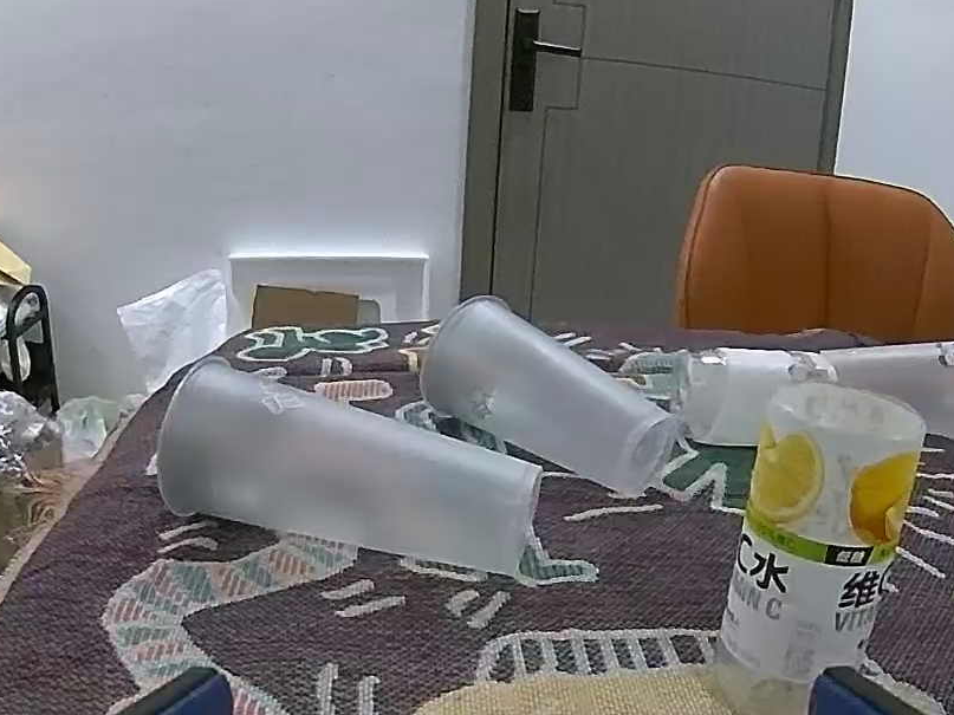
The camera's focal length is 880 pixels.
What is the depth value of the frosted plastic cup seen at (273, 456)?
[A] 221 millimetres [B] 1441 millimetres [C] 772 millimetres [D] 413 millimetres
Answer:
[D] 413 millimetres
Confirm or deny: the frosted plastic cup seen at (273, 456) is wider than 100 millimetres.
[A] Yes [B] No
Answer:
[B] No
